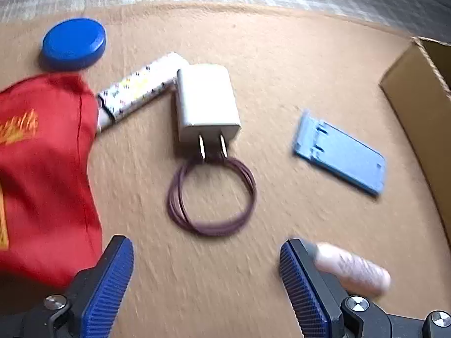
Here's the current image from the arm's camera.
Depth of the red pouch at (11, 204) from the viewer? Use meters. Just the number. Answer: 0.112
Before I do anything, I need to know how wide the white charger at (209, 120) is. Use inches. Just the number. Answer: 1.4
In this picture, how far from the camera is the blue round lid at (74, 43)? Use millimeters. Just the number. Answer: 197
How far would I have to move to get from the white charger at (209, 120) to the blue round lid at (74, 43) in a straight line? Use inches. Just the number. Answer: 4.7
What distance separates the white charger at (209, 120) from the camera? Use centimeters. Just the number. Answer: 17.3
